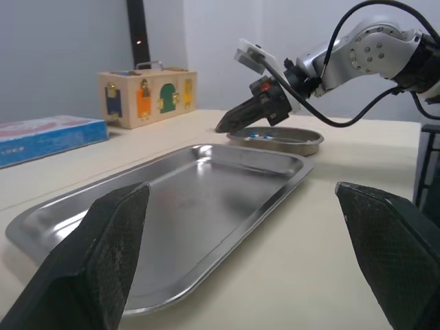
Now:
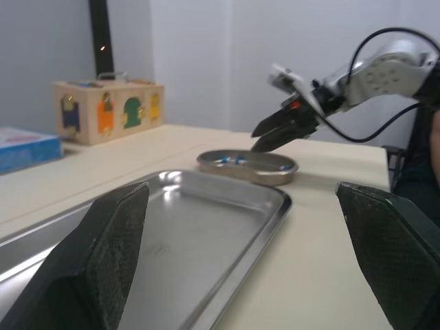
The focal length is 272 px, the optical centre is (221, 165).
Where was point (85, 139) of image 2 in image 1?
[127, 123]
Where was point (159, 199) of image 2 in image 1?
[193, 168]
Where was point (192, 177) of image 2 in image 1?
[221, 150]
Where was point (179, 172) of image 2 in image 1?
[210, 146]
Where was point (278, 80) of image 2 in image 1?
moved
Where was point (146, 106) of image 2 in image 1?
[180, 91]
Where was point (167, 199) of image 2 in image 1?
[199, 169]
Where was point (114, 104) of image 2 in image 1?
[151, 90]
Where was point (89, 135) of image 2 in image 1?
[129, 120]
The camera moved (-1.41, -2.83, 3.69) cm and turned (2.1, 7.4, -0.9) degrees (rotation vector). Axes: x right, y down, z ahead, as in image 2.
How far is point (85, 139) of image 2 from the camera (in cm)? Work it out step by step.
Same point in image 1: (127, 123)
Lens distortion: small
Corrected for the turn = (127, 123) rotated by (-2.1, -7.4, 0.9) degrees = (87, 129)
Shift in y = 129 - 139 = -10 px
Pixels from centre = 129 - 165 = -36 px
Depth = (focal length * move down - pixels from centre * move ahead) / shift = (272 * (-2.83) - (-36) * 3.69) / (-10) = (-769.76 - (-132.84)) / (-10) = -636.92 / (-10) = 63.7 cm
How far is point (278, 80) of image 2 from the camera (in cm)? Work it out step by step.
Same point in image 1: it moved, so can't triangulate
Depth by eye: about 37.1 cm
